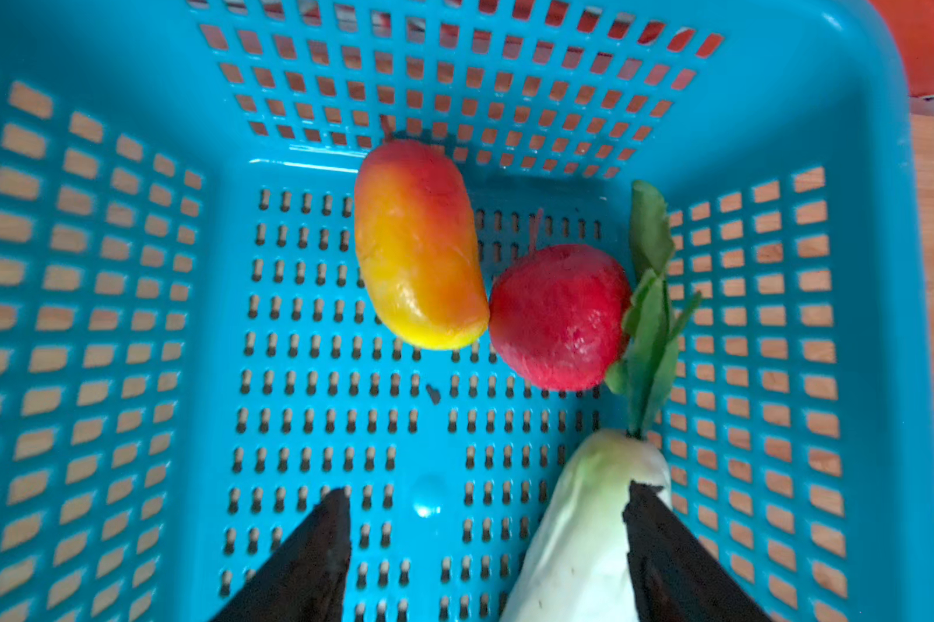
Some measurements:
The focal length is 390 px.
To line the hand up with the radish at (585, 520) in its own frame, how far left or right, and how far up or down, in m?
0.037 to the right, then 0.051 down
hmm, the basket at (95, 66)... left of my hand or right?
left
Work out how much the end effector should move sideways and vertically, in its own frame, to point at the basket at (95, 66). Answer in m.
0.114 to the left, then 0.089 up
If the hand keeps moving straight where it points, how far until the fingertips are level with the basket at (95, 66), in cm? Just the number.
6.9
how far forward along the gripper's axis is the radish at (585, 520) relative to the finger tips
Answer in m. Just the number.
0.030
